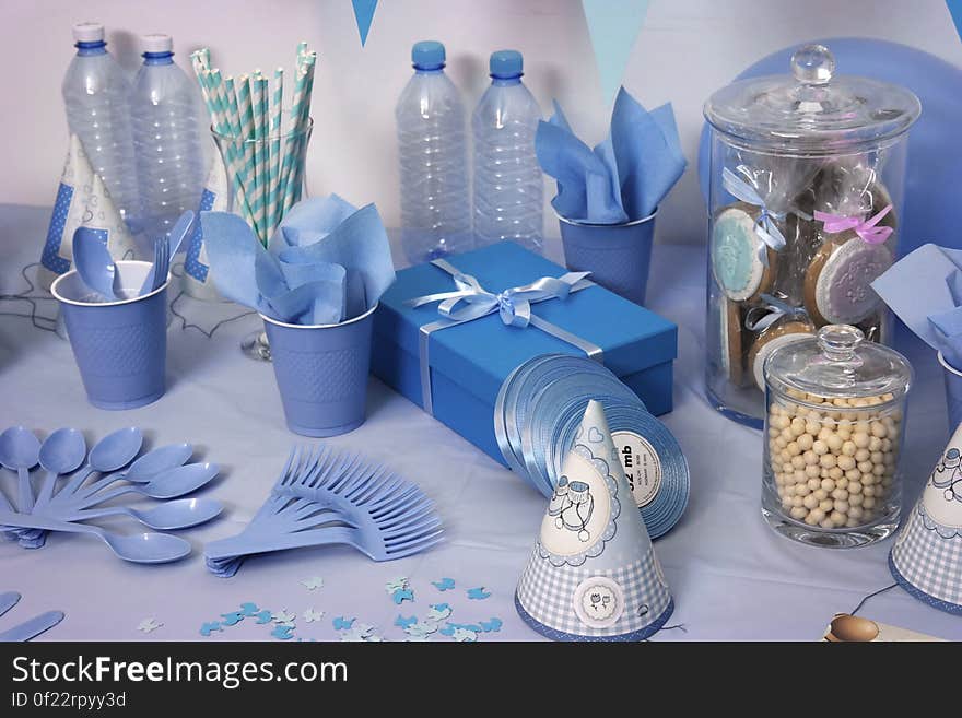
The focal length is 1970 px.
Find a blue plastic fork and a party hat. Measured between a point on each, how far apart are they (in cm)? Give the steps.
Blue plastic fork: at (333, 513), depth ~ 140.6 cm
Party hat: at (594, 551), depth ~ 126.1 cm
Difference in the image plane ~ 17.8 cm
Depth difference = 140.6 - 126.1 = 14.5 cm
Distance = sqrt(difference in the image plane**2 + depth difference**2) = sqrt(17.8**2 + 14.5**2) = 23.0 cm
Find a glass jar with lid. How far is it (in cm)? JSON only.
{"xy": [799, 212], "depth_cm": 147.4}
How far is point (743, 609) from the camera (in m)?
1.311
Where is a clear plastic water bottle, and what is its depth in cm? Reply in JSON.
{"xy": [432, 160], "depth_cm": 189.0}
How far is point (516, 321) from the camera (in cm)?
155.1
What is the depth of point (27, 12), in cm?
195.1
